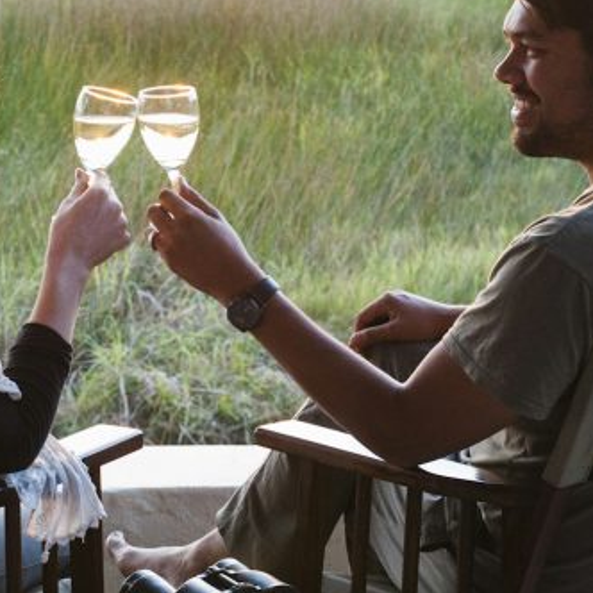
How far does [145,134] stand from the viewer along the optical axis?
96.4 inches

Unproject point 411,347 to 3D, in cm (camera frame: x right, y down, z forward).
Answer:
(15, 6, 259)

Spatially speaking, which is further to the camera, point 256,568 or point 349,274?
point 349,274

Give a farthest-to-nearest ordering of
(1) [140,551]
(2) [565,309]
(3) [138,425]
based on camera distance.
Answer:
(3) [138,425] > (1) [140,551] > (2) [565,309]

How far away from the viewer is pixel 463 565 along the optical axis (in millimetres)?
2200

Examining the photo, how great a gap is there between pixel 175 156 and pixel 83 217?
0.18 meters

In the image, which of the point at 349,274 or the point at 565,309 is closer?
the point at 565,309

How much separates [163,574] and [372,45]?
1618 millimetres

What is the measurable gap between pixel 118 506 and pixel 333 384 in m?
0.96

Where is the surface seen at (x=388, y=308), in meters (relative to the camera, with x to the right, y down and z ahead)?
(0.12, 0.01, 2.58)

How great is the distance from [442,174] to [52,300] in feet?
5.67

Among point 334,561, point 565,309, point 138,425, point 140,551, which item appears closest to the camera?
point 565,309

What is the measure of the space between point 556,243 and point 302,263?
1.76 metres

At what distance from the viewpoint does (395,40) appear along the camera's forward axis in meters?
3.94

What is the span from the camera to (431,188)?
3.89 m

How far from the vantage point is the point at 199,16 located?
387cm

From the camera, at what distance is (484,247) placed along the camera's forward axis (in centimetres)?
388

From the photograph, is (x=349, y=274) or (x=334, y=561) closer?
(x=334, y=561)

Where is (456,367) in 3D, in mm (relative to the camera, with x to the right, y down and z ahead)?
(169, 74, 2163)

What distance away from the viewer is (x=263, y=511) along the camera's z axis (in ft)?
8.06

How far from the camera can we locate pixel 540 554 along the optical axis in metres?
2.15

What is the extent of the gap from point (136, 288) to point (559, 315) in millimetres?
1786

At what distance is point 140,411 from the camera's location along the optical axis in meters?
3.70
